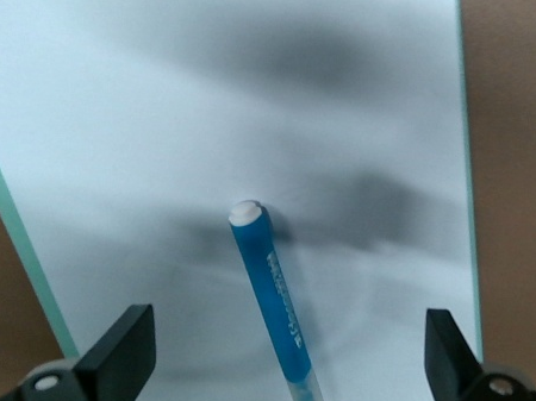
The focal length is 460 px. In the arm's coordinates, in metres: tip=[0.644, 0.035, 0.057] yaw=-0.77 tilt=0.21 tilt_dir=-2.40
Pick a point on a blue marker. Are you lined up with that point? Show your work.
Blue marker: at (273, 298)
Where the gripper would land: (301, 238)
Offset right in the image ≈ -0.013 m
Offset up in the image ≈ -0.025 m
Image right, in the arm's axes = (cos(yaw), sin(yaw)) = (cos(-0.77), sin(-0.77)) = (0.718, -0.696)
Image up, in the arm's axes = (-sin(yaw), cos(yaw)) = (0.696, 0.718)
Move = offset right × image right + offset up × image up = -0.013 × (0.718, -0.696) + (-0.025) × (0.696, 0.718) = (-0.027, -0.009) m
Goal = tip + move = (0.644, 0.035) + (-0.027, -0.009) = (0.617, 0.026) m
Length of the move = √((-0.027)² + (-0.009)²) = 0.028 m
Lined up (within 0.02 m)? 0.028 ≥ 0.02, so no
